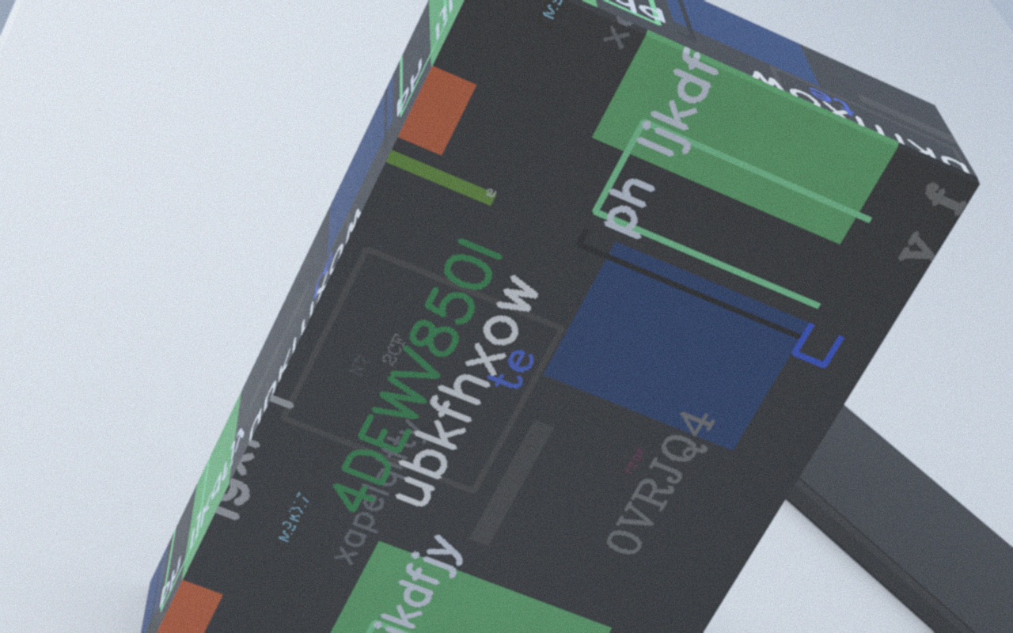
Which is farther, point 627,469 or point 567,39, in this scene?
point 627,469

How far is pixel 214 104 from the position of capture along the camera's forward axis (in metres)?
0.71

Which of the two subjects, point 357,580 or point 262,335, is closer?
point 357,580

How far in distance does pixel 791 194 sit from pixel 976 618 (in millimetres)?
266

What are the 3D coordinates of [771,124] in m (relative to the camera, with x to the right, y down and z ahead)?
(0.047, -0.034, 0.387)

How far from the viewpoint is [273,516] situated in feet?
1.38

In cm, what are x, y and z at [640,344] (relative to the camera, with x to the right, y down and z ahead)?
(2.5, 0.5, 40.6)

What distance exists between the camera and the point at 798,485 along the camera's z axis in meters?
0.65

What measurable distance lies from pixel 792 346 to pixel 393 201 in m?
0.08

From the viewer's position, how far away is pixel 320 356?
0.40 meters

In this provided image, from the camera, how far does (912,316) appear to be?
2.774 feet

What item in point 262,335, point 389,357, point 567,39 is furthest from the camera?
point 262,335

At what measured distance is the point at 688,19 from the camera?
397 millimetres

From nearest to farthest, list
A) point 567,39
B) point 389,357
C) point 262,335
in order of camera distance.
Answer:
1. point 567,39
2. point 389,357
3. point 262,335

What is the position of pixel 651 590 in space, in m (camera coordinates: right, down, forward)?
(0.029, 0.054, 0.431)

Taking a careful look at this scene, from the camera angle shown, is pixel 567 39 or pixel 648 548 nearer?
pixel 567 39

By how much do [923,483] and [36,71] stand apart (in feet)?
1.00

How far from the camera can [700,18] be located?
0.40 m

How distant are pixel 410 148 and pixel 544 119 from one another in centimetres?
2.4

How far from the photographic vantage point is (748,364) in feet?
1.34

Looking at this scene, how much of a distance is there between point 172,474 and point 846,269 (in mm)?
185

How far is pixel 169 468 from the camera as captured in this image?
0.51 metres

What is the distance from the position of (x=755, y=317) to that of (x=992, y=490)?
1.151 ft
